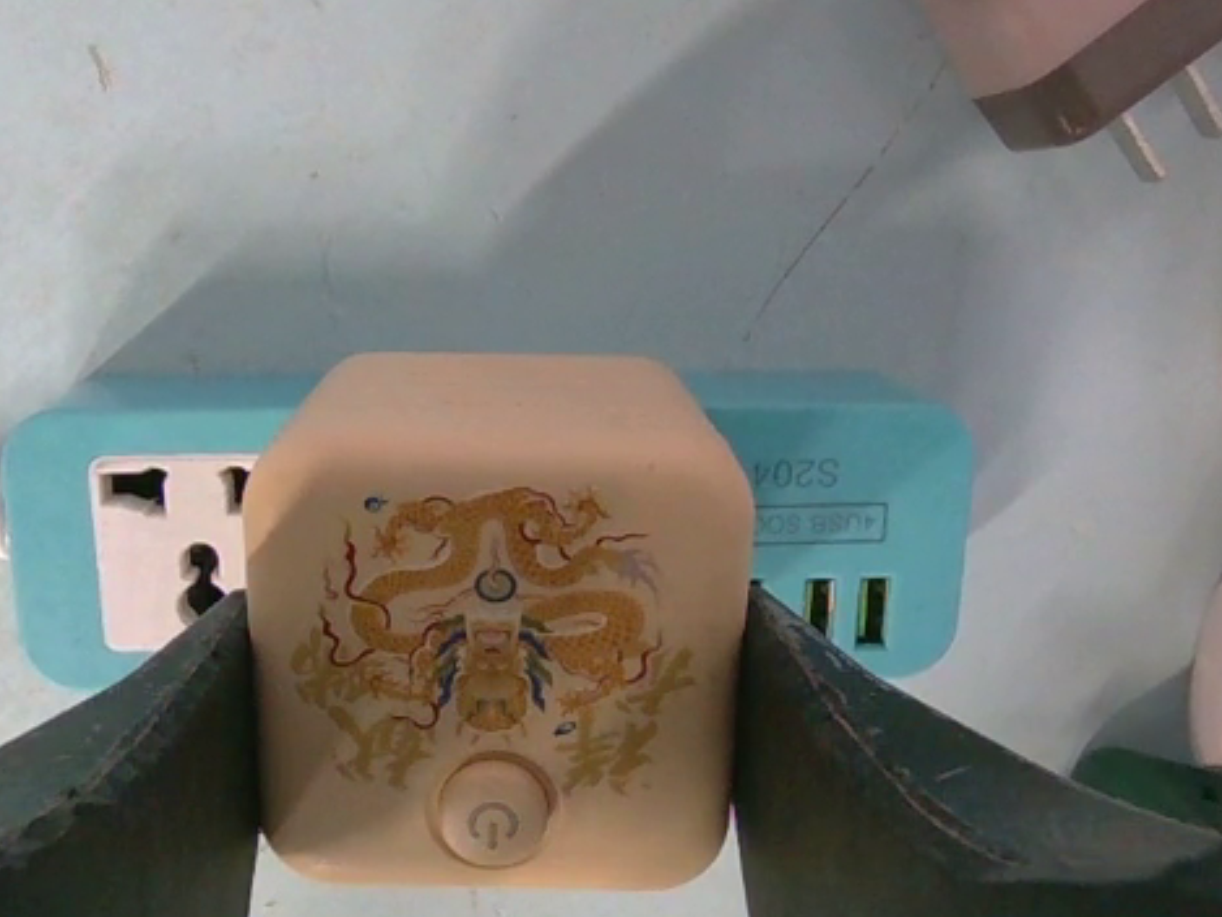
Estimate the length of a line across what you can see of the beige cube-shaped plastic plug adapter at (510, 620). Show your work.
Physical size ≈ 5.4 cm
Edge pixels: (252, 616), (742, 624)
Size in pixels = √((742 − 252)² + (624 − 616)²) = 490 px
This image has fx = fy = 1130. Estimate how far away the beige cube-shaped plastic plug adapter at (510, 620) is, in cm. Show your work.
Distance = focal length × physical size / size in pixels = 1130 × 5.4 / 490 = 12.5 cm
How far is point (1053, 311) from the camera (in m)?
0.209
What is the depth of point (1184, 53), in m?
0.173
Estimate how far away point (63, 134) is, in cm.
19.4
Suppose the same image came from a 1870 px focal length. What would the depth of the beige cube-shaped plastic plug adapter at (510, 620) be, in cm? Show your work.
Distance = focal length × physical size / size in pixels = 1870 × 5.4 / 490 = 20.6 cm
